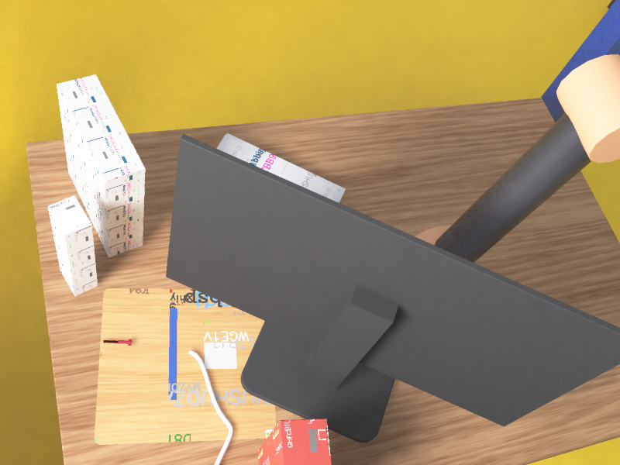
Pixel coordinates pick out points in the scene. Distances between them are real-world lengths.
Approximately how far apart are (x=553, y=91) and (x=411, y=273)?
1226 millimetres

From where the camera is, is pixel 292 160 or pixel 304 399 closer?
pixel 304 399

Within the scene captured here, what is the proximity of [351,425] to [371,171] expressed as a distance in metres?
0.472

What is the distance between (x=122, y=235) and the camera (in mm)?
1020

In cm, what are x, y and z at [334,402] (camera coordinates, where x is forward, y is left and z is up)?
(101.4, -3.6, -25.2)

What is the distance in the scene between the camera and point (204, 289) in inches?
37.98

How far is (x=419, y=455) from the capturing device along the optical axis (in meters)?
1.015

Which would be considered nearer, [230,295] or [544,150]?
[544,150]

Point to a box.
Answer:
(103, 164)

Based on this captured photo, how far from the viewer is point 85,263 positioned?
3.117 ft

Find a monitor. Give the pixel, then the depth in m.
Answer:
[357,295], 0.803 m

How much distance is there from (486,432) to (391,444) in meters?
0.157

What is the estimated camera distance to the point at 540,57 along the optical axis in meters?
2.476

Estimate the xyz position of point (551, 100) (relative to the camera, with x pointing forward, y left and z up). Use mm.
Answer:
(1792, -632, 346)

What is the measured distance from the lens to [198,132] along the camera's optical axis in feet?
3.981

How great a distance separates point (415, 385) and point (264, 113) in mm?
1264

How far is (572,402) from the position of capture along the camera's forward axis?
43.91 inches

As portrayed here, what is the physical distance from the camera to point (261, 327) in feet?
3.471

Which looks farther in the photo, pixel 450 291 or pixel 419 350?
pixel 419 350
